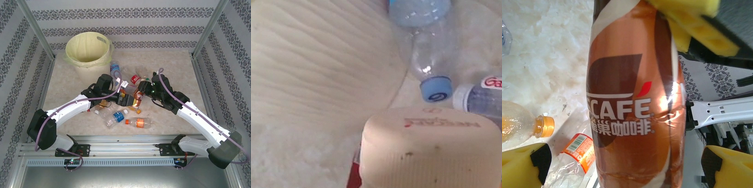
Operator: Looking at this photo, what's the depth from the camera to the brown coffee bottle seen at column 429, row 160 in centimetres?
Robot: 6.8cm
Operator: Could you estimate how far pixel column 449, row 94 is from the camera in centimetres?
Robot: 36.3cm
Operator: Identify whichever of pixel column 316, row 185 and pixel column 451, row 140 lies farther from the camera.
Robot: pixel column 316, row 185
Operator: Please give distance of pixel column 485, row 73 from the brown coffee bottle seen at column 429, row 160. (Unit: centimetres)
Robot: 32.0cm
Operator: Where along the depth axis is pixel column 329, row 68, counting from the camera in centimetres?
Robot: 38.0cm
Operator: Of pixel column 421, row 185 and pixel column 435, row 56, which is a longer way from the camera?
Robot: pixel column 435, row 56
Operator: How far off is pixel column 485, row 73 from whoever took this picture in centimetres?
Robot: 36.9cm
